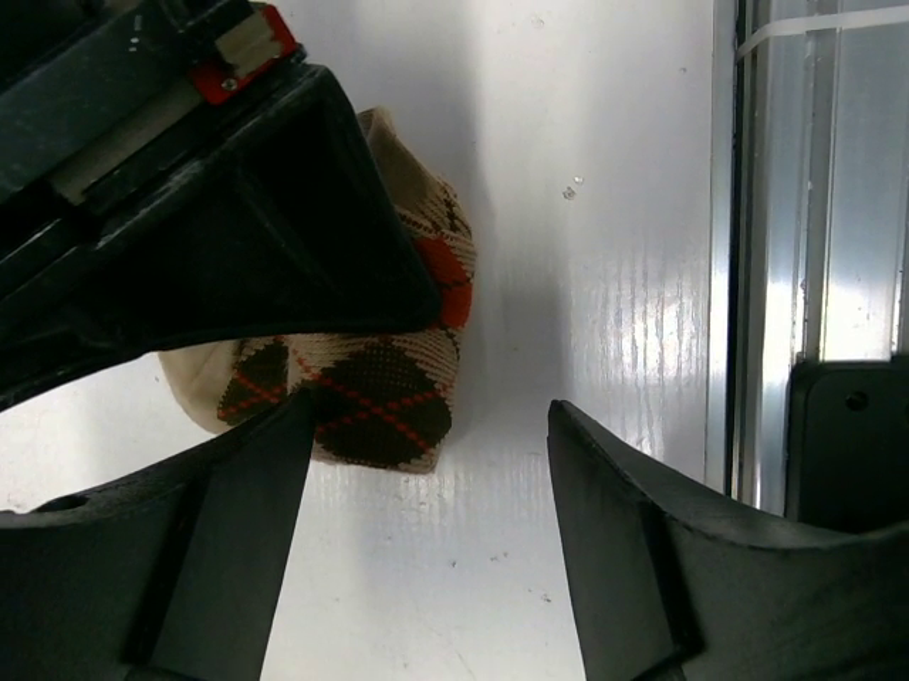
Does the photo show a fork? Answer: no
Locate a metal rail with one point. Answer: [817, 213]
